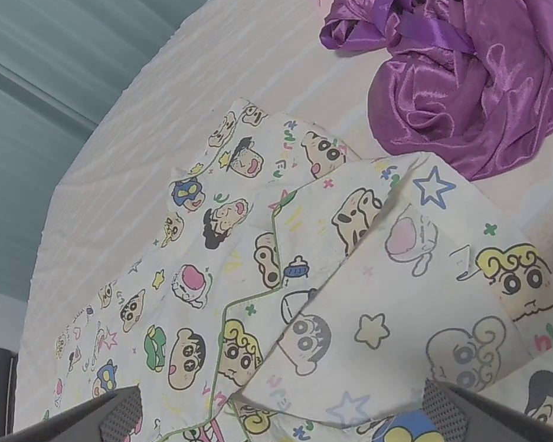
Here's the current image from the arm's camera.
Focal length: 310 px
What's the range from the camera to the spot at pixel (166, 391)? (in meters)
It's 0.24 meters away.
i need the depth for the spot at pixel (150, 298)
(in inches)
Around 13 inches.
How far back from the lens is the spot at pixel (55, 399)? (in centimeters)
39 centimeters, roughly.
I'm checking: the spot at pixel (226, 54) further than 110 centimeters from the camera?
No
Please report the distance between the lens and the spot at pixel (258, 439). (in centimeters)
The camera is 16 centimeters from the spot at pixel (258, 439).
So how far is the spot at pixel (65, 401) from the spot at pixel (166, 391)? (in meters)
Estimated: 0.27 meters.
